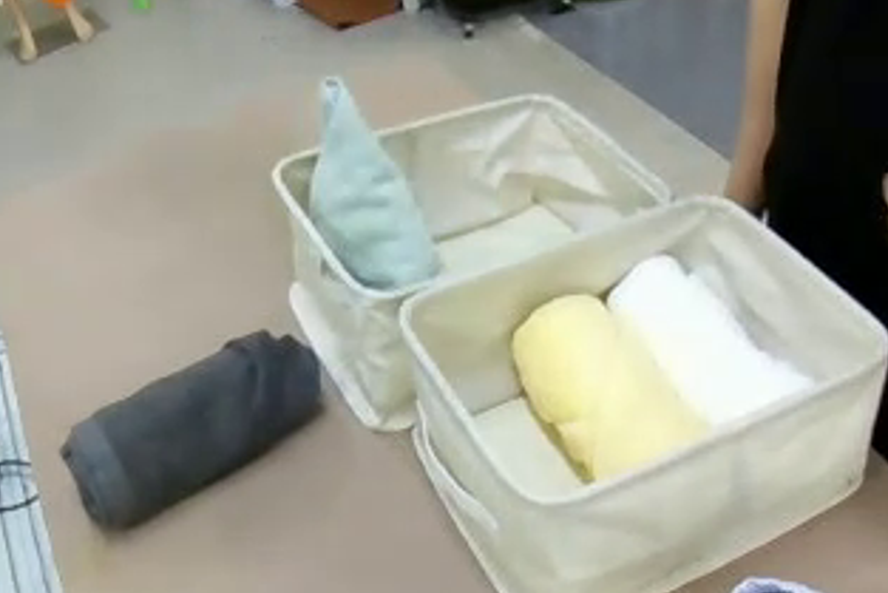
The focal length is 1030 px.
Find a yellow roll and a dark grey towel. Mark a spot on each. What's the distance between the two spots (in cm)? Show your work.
Yellow roll: at (605, 398), depth ~ 70.4 cm
Dark grey towel: at (157, 446), depth ~ 75.0 cm
Offset in the image plane ~ 32.3 cm
Depth offset = 75.0 - 70.4 = 4.6 cm
Total distance = sqrt(offset in the image plane**2 + depth offset**2) = sqrt(32.3**2 + 4.6**2) = 32.6 cm
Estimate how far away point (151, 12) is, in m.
3.785
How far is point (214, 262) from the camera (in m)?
1.012
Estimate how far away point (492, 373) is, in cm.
79.1
